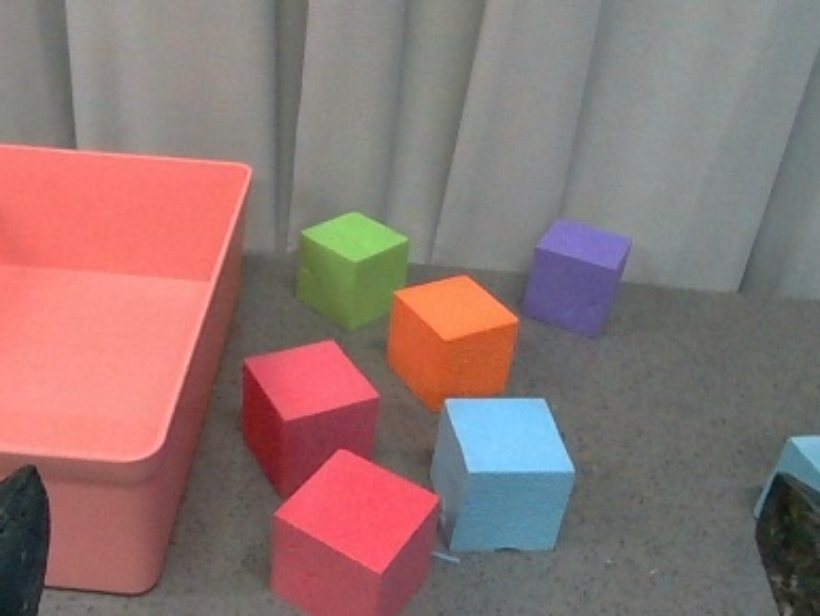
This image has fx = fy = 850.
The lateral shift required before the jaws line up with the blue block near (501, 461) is 8.4cm right.
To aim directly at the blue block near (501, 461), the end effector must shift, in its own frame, down.
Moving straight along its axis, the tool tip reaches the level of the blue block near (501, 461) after 26.9cm.
